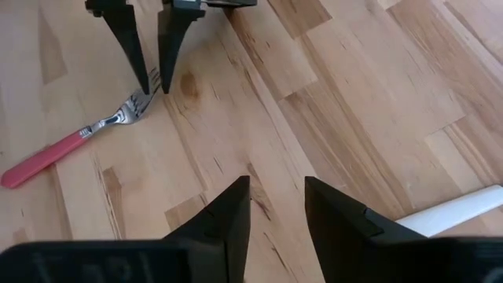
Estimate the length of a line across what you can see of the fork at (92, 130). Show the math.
Physical size: about 18.0 cm
Endpoints: (10, 188), (159, 84)
Size in the image = sqrt((159 - 10)^2 + (188 - 84)^2) = 182 px
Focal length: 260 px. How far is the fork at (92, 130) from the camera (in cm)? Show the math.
Distance from the camera = focal length * physical size / size in the image = 260 * 18.0 / 182 = 25.7 cm
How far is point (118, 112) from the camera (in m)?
0.248
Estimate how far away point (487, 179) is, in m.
0.188
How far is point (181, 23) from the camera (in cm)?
21.8
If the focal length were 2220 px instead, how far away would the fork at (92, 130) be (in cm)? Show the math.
Distance from the camera = focal length * physical size / size in the image = 2220 * 18.0 / 182 = 219.6 cm
